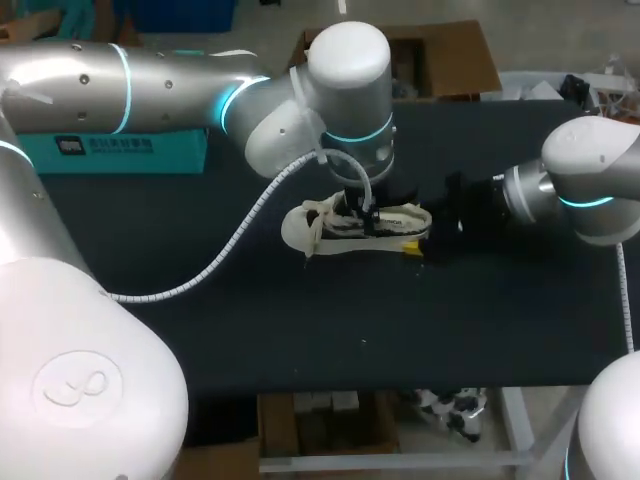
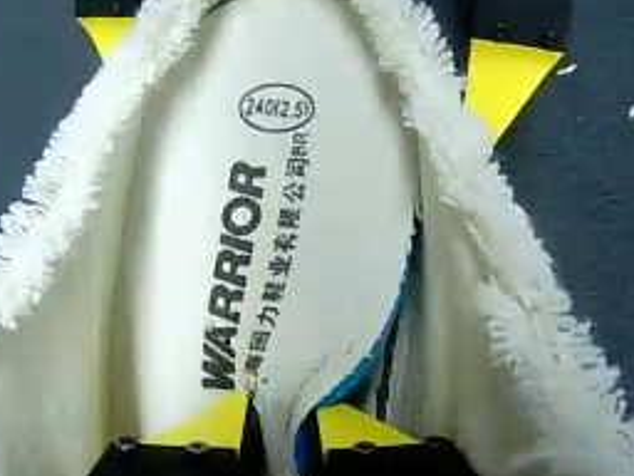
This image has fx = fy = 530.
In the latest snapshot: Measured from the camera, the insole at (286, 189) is 10.8 cm away.
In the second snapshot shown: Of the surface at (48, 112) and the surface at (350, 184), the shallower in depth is the surface at (350, 184).
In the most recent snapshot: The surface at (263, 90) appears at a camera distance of 11.0 cm.
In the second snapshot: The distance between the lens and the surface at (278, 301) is 10.6 cm.
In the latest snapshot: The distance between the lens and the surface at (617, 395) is 12.0 cm.
